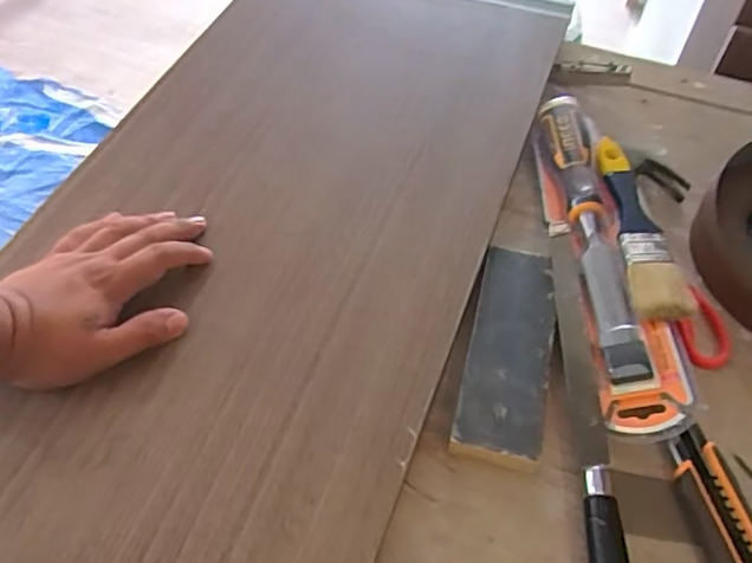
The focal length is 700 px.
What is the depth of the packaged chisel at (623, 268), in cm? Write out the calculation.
Opposite edges: (573, 97), (667, 439)
Actual size across the view ≈ 27.5 cm
Size in the image = √((667 − 573)² + (439 − 97)²) = 355 px
Distance = focal length × actual size / size in the image = 700 × 27.5 / 355 = 54.2 cm
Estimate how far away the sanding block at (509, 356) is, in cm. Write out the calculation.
Opposite edges: (534, 254), (492, 461)
Actual size across the view ≈ 15.3 cm
Size in the image = √((534 − 492)² + (461 − 254)²) = 211 px
Distance = focal length × actual size / size in the image = 700 × 15.3 / 211 = 50.8 cm
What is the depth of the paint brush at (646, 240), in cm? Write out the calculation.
Opposite edges: (596, 143), (680, 319)
Actual size across the view ≈ 15.2 cm
Size in the image = √((680 − 596)² + (319 − 143)²) = 195 px
Distance = focal length × actual size / size in the image = 700 × 15.2 / 195 = 54.6 cm
